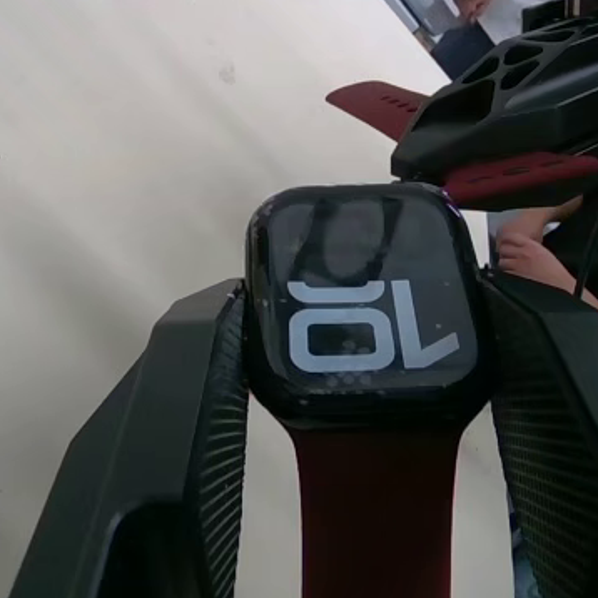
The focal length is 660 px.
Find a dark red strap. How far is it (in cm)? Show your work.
Pixel: (376, 490)
Edges: (303, 532), (450, 532)
Size in pixels = 450 - 303 = 147 px
Physical size ≈ 2.1 cm
Depth = focal length * physical size / size in pixels = 660 * 2.1 / 147 = 9.4 cm
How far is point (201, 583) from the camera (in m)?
0.06
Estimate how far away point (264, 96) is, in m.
0.33
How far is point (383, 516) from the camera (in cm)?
8.9
